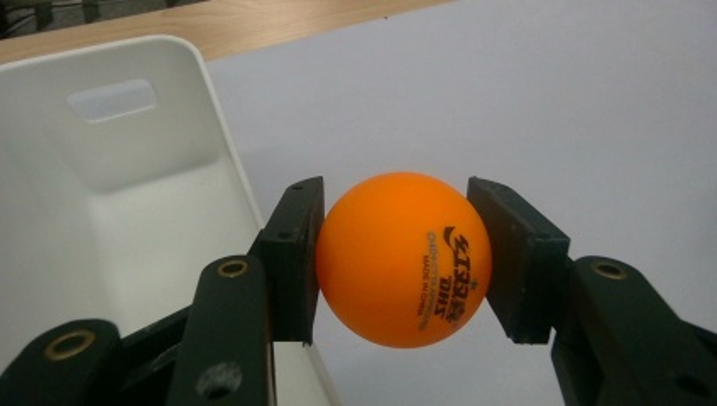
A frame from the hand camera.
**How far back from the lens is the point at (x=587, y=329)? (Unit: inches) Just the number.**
2.5

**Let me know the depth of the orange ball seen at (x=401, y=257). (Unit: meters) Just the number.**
0.079

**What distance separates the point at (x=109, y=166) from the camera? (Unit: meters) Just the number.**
0.226

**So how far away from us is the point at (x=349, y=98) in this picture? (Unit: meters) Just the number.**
0.303

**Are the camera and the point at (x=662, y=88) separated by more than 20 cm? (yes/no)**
yes

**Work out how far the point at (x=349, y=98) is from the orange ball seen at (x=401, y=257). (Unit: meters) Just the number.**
0.245

